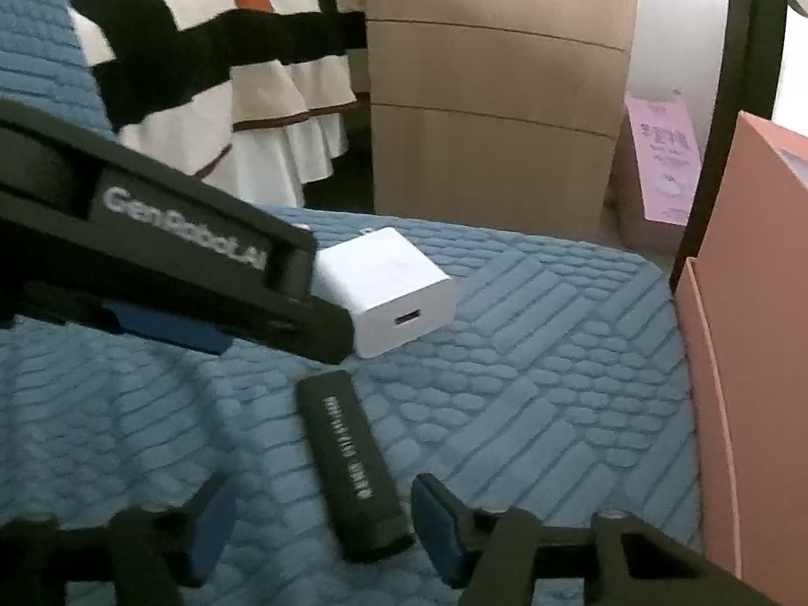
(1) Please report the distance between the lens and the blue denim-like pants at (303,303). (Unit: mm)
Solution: Can't see any blue denim-like pants
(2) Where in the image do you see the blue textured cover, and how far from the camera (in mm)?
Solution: (529,373), 221mm
